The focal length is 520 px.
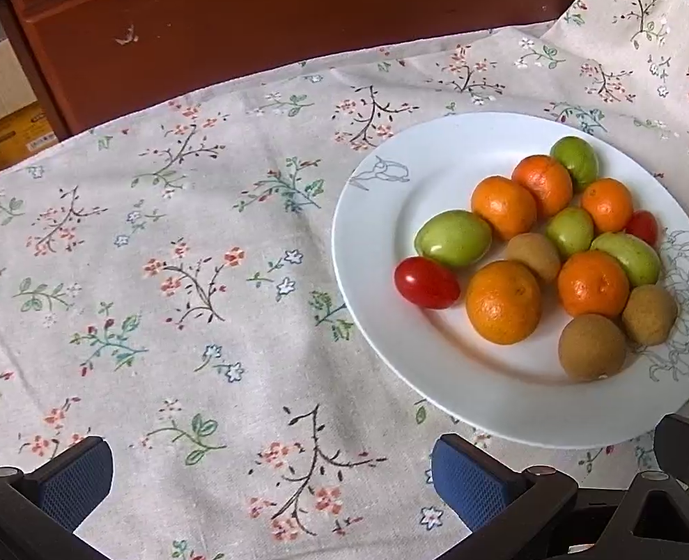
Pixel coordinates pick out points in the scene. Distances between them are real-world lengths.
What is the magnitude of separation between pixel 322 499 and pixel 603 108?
0.327 meters

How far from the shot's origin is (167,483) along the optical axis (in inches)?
7.56

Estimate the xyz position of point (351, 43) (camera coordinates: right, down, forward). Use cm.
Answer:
(0.9, -17.1, 35.0)

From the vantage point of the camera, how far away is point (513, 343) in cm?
20.9

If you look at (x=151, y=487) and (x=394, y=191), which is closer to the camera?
(x=151, y=487)

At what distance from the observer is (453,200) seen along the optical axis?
10.75 inches

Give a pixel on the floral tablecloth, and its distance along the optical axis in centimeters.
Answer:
[148,308], 24.6 centimeters

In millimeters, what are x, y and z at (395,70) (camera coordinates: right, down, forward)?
(40, -151, 354)

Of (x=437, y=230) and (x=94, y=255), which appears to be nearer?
(x=437, y=230)

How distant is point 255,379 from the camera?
22.0 centimetres

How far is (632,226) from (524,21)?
0.739 ft

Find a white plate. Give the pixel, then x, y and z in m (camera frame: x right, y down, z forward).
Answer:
(384,211), at (0.021, -0.035, 0.261)

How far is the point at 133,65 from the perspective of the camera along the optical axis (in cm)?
30.3

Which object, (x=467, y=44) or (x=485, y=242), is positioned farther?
(x=467, y=44)

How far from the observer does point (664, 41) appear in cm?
31.7

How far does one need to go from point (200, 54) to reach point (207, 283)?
6.65 inches

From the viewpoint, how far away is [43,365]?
22.7 centimetres

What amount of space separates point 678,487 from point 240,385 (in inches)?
7.01

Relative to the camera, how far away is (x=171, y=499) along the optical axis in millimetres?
188
